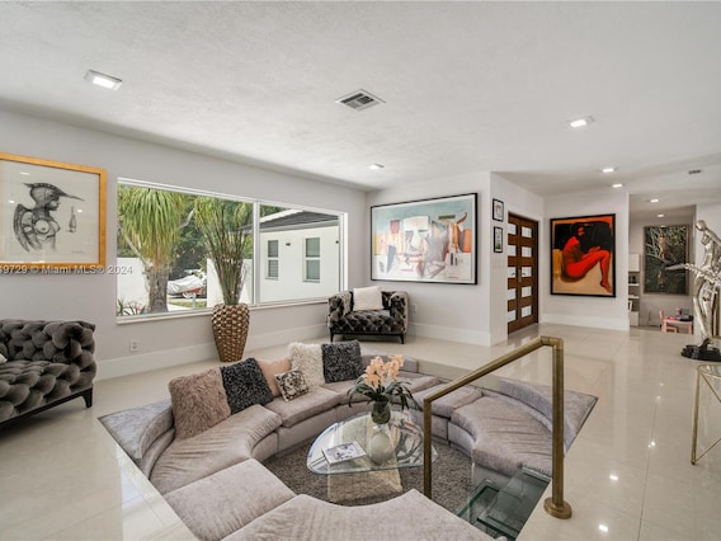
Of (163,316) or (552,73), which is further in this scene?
(163,316)

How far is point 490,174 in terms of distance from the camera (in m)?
5.09

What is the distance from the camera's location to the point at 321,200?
237 inches

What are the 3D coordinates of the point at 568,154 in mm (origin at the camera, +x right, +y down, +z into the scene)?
(2521, -1408, 4215)

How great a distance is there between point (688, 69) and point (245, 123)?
11.7 feet

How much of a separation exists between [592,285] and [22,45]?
308 inches

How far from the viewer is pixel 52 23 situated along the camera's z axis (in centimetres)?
212

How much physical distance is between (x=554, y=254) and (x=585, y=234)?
2.22 feet

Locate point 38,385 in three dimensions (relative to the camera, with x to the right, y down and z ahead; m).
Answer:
(-2.24, 0.80, 2.60)

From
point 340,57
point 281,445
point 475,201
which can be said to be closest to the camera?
point 340,57

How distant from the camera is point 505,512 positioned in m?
1.98

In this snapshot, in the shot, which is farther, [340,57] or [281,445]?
[281,445]

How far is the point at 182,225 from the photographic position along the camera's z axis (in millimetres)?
4645

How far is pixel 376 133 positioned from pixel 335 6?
6.09ft

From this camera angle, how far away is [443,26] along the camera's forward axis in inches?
79.6

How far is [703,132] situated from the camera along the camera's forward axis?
3454mm

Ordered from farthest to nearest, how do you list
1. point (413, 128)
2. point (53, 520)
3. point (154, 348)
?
point (154, 348), point (413, 128), point (53, 520)

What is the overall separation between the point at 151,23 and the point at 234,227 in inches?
110

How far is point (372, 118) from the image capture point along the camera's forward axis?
11.0ft

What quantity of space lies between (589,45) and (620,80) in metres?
0.62

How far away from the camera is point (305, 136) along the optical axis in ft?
12.6

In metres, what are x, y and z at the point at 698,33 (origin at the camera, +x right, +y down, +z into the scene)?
(1.98, -1.38, 2.00)

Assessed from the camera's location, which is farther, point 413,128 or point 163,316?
point 163,316
